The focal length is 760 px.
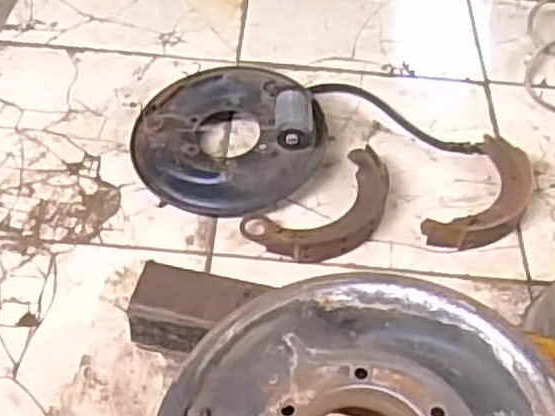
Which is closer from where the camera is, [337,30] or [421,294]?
[421,294]

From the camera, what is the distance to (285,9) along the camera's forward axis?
1309mm

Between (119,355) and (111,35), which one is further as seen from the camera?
(111,35)

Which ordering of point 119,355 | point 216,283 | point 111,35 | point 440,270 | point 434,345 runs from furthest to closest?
1. point 111,35
2. point 440,270
3. point 119,355
4. point 216,283
5. point 434,345

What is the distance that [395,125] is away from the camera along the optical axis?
3.724ft

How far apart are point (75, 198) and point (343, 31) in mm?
556

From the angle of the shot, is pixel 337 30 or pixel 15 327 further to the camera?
pixel 337 30

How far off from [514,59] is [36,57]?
771mm

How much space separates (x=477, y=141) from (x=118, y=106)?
52.9 cm

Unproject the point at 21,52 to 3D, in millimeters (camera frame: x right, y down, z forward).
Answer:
(-407, -247, 1185)

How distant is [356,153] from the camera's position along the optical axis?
3.476ft

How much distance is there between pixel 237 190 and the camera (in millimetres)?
984

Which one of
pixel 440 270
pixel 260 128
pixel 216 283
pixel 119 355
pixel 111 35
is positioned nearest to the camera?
pixel 216 283

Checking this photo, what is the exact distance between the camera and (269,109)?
107.4 centimetres

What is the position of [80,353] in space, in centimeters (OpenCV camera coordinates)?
(-22.4, 16.6, 85.0)

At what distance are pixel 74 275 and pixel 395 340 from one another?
49.7 cm

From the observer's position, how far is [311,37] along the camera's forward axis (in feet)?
4.154

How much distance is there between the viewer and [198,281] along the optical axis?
2.401 feet

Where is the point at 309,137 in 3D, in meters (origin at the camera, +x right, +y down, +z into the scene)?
(0.043, -0.095, 1.021)

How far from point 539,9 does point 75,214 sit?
851 millimetres

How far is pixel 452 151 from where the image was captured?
111.2 centimetres

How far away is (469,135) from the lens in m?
1.126

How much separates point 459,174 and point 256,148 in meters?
0.290
